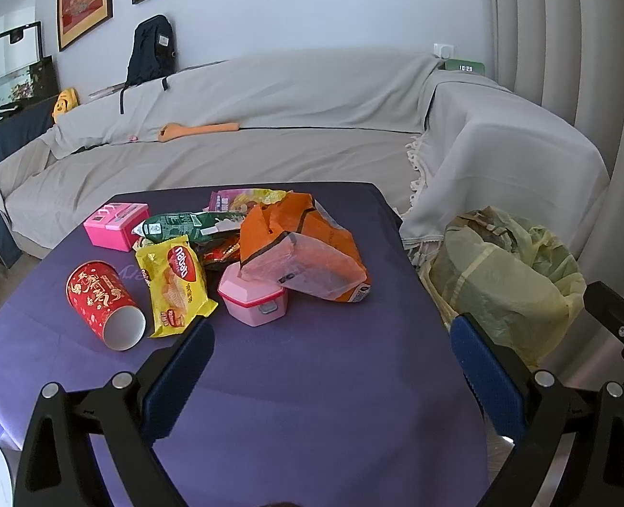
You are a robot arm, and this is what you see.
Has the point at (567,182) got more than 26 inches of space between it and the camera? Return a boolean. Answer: False
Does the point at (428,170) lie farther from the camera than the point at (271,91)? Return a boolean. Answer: False
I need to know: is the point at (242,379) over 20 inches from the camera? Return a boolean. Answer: False
